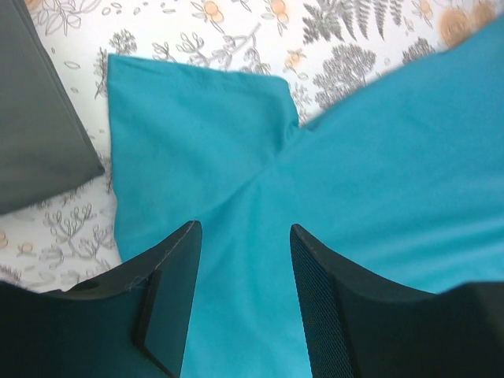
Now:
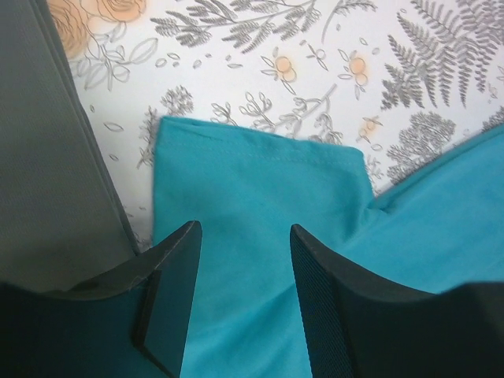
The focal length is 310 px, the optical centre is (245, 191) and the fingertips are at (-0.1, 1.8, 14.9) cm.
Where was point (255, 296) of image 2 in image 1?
[202, 202]
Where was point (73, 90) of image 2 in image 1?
[36, 37]
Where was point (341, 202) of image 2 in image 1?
[270, 123]
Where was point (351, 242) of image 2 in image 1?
[282, 157]
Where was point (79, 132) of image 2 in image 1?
[44, 71]
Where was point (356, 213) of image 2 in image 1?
[282, 130]
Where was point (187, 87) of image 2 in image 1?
[130, 30]
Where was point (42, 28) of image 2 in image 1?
out of view
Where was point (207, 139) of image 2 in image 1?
[150, 73]
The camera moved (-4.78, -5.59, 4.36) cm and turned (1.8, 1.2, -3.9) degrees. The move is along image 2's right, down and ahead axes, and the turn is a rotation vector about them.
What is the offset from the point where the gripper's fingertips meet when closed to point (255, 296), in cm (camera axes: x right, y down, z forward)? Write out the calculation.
Match in image 1: (202, 202)
Lens distortion: small
Corrected for the turn = (202, 202) rotated by (-1.8, -1.2, 3.9) degrees = (194, 209)
Disparity in y = 209 - 296 = -87 px
Pixels from centre = 209 - 191 = 18 px
Depth = (focal length * move down - pixels from centre * move ahead) / disparity = (310 * (-5.59) - 18 * 4.36) / (-87) = (-1732.9 - 78.48) / (-87) = -1811.38 / (-87) = 20.8 cm
Right of the camera = (x - centre x) * depth / focal length = (255 - 245) * 20.8 / 310 = 0.7 cm
Down from the camera = (y - centre y) * depth / focal length = (296 - 191) * 20.8 / 310 = 7.0 cm
From the fingertips = (right, down, depth) - fingertips = (0.7, 7.0, 20.8) - (-0.1, 1.8, 14.9) = (0.8, 5.2, 5.9) cm
Between the fingers? no
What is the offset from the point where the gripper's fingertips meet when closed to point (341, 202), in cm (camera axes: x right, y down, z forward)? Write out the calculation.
Match in image 1: (270, 123)
Lens distortion: small
Corrected for the turn = (270, 123) rotated by (-1.8, -1.2, 3.9) degrees = (268, 135)
Disparity in x = 268 - 341 = -73 px
Pixels from centre = 268 - 245 = 23 px
Depth = (focal length * move right - pixels from centre * move ahead) / disparity = (310 * (-4.78) - 23 * 4.36) / (-73) = (-1481.8 - 100.28) / (-73) = -1582.08 / (-73) = 21.7 cm
Right of the camera = (x - centre x) * depth / focal length = (341 - 245) * 21.7 / 310 = 6.7 cm
Down from the camera = (y - centre y) * depth / focal length = (202 - 191) * 21.7 / 310 = 0.8 cm
From the fingertips = (right, down, depth) - fingertips = (6.7, 0.8, 21.7) - (-0.1, 1.8, 14.9) = (6.8, -1.0, 6.8) cm
Between the fingers? no
